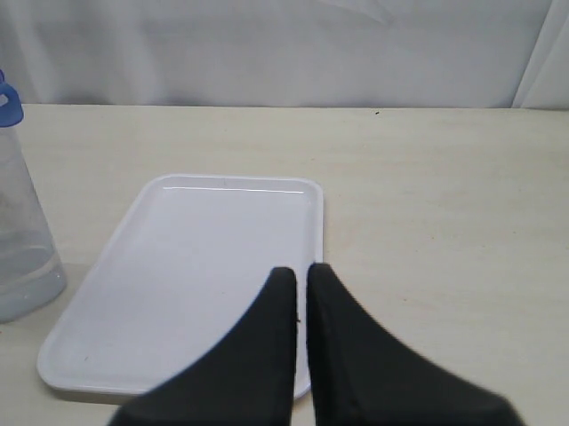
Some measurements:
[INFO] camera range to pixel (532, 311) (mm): 356
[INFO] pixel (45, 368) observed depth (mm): 314
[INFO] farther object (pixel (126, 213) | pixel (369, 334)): pixel (126, 213)
